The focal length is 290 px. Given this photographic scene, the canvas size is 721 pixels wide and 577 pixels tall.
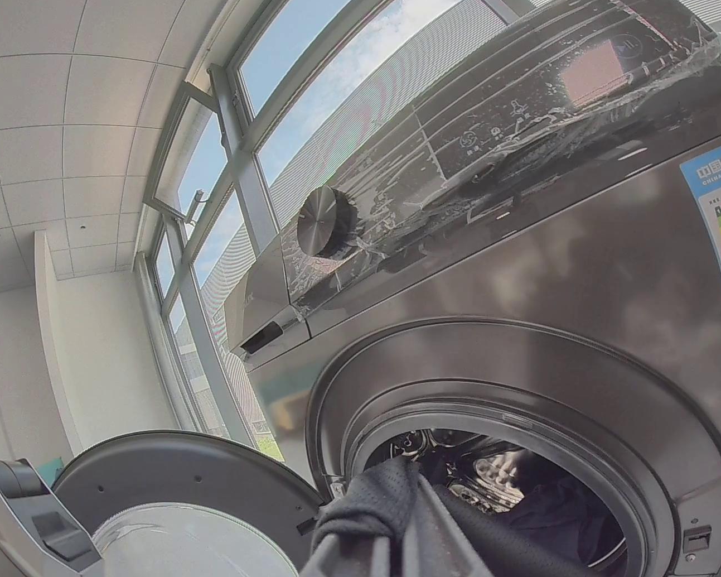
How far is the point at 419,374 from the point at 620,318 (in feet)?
0.484

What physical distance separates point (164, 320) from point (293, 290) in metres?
4.021

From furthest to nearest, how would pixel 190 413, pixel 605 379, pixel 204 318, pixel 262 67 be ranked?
pixel 190 413, pixel 204 318, pixel 262 67, pixel 605 379

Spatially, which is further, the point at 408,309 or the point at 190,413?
the point at 190,413

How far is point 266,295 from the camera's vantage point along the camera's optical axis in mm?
325

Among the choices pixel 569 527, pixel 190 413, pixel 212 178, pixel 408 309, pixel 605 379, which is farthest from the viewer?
pixel 190 413

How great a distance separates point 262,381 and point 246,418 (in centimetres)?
230.2

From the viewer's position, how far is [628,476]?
114 mm

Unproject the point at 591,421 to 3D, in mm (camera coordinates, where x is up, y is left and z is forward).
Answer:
(-81, -143, 134)

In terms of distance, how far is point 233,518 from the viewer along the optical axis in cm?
26.8

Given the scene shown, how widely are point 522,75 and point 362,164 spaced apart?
0.420 ft

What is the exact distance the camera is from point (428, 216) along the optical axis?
0.177 metres

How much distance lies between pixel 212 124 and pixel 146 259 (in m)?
2.627

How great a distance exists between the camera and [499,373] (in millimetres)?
174

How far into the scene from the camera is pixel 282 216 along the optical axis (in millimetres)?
1586

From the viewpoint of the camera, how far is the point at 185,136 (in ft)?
6.958

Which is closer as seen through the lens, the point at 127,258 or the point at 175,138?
the point at 175,138

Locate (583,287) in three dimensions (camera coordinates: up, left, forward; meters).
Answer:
(0.003, -0.117, 0.128)

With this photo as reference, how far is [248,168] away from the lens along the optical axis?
5.428 feet

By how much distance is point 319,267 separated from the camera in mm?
252

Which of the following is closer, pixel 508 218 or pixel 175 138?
pixel 508 218

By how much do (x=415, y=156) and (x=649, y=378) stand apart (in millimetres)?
195

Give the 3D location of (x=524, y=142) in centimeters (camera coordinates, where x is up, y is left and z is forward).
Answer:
(7.8, -8.4, 13.0)
